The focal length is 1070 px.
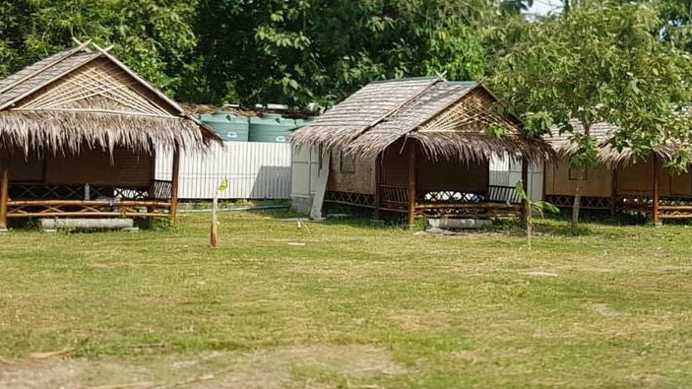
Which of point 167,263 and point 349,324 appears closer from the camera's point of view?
point 349,324

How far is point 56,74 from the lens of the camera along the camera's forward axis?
1780 cm

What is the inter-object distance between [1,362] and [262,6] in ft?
81.7

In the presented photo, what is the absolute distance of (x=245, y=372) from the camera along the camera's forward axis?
715 cm

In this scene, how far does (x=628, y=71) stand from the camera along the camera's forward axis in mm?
18625

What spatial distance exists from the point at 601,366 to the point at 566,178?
17966 millimetres

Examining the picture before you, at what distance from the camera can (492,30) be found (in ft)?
72.0

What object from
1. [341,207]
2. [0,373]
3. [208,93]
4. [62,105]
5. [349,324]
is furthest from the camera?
[208,93]

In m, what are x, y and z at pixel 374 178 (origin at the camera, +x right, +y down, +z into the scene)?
(0.59, -0.33, 22.01)

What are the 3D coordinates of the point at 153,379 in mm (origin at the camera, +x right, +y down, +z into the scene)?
(-1212, 1165, 6889)

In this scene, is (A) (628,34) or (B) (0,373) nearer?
(B) (0,373)

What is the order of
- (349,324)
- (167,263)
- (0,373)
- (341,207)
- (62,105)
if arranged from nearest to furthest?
1. (0,373)
2. (349,324)
3. (167,263)
4. (62,105)
5. (341,207)

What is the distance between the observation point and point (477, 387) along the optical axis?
681 cm

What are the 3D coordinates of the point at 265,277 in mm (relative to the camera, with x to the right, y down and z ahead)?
(-906, 931, 12215)

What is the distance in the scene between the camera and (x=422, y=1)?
29604 millimetres

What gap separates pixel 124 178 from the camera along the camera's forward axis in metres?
19.9

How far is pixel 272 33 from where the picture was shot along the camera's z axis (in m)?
29.9

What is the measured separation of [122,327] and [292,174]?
1588 cm

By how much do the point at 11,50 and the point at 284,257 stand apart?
11836 millimetres

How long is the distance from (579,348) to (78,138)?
11323mm

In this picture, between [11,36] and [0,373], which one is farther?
[11,36]

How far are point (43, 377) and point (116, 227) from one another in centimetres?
1179

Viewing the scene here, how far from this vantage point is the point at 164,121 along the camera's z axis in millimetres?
18359
